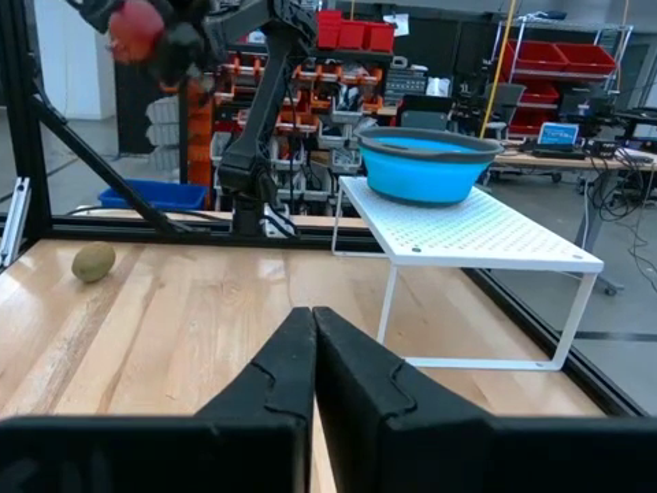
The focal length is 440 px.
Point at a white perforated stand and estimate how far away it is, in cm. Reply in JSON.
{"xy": [475, 234], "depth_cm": 50.2}
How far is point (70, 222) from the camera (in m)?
0.79
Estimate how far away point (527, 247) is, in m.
0.47
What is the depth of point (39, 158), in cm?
71.0
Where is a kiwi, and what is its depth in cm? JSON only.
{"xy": [95, 258], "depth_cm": 62.5}
